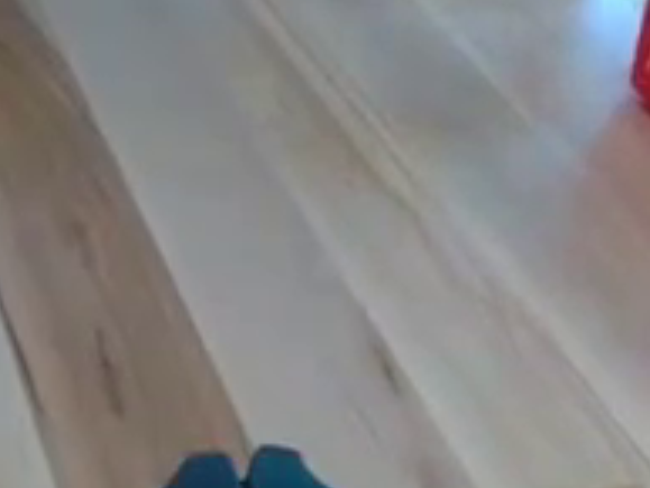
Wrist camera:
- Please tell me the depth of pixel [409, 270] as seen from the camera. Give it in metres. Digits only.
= 0.290
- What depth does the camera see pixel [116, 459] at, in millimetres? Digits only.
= 220
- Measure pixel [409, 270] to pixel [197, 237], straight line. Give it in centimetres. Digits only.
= 5.5
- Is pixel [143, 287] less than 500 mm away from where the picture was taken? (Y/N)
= Y
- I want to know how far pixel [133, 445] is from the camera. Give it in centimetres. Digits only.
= 22.4
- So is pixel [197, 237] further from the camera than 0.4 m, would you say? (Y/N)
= N
